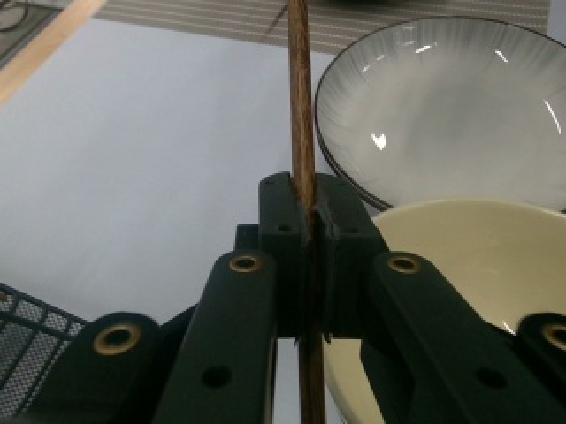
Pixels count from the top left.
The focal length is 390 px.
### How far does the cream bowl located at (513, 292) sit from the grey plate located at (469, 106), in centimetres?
15.5 centimetres

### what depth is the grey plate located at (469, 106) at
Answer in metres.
0.277 metres

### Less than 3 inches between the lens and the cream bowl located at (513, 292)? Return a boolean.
false

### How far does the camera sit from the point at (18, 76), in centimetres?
41.9 centimetres

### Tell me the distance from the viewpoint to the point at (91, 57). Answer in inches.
15.3 inches

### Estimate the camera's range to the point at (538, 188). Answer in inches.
9.1 inches

